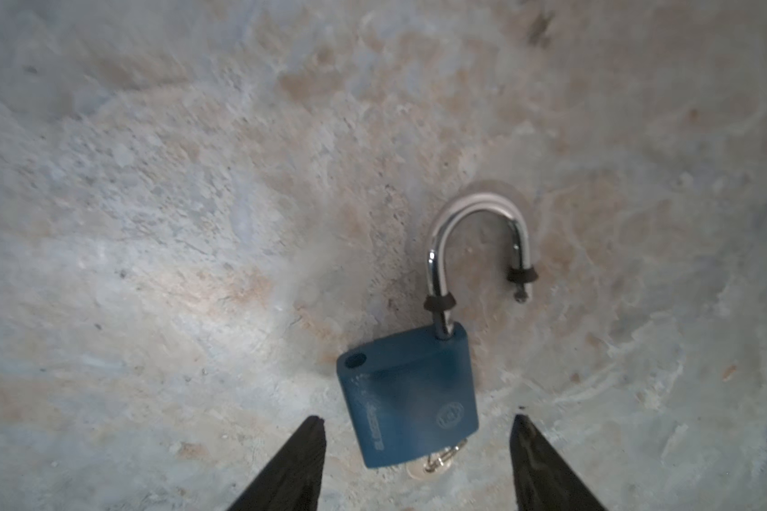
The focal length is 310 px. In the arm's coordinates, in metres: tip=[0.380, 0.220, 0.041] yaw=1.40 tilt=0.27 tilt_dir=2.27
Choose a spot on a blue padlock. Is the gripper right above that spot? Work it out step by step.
Blue padlock: pixel (404, 375)
Where the gripper would land: (401, 417)
Gap right in the picture ≈ 0.002 m
Gap up in the picture ≈ 0.014 m
Picture right, in the arm's axes = (cos(yaw), sin(yaw)) = (cos(1.40), sin(1.40)) = (0.170, 0.985)
Picture up, in the arm's axes = (-sin(yaw), cos(yaw)) = (-0.985, 0.170)
Move = gap right × picture right + gap up × picture up = 0.002 × (0.170, 0.985) + 0.014 × (-0.985, 0.170) = (-0.013, 0.004) m
Goal = tip + move = (0.380, 0.220) + (-0.013, 0.004) = (0.367, 0.224) m
Length of the move = √((-0.013)² + 0.004²) = 0.014 m
Lined up (within 0.02 m)? 0.014 < 0.02, so yes
